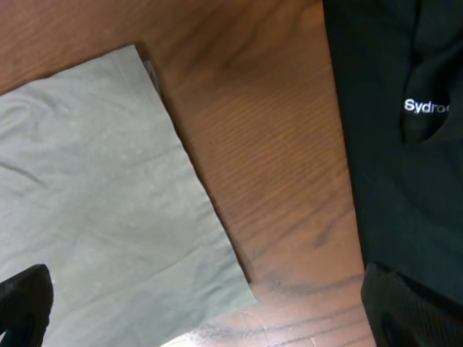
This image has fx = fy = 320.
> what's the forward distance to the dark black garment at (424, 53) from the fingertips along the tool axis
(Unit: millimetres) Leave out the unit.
206
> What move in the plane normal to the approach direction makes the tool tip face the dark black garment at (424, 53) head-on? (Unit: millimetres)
181 right, 54 up
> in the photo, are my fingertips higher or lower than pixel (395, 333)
higher
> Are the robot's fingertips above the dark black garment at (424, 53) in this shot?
no
